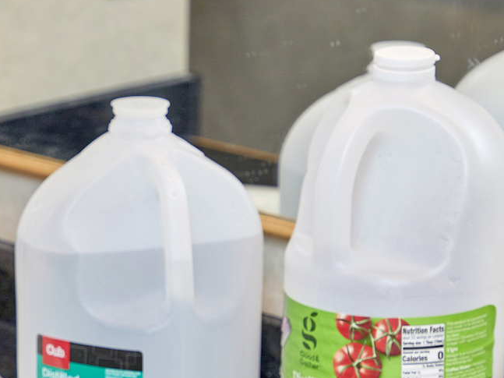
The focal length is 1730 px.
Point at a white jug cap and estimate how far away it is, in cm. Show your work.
Pixel: (404, 64)
Edges: (371, 64), (438, 59)
Size in pixels = √((438 − 371)² + (64 − 59)²) = 67 px
Actual size ≈ 4.0 cm
Depth = focal length × actual size / size in pixels = 1730 × 4.0 / 67 = 103.3 cm
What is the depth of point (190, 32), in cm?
136.1
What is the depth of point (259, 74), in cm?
129.8
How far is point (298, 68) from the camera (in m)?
1.265
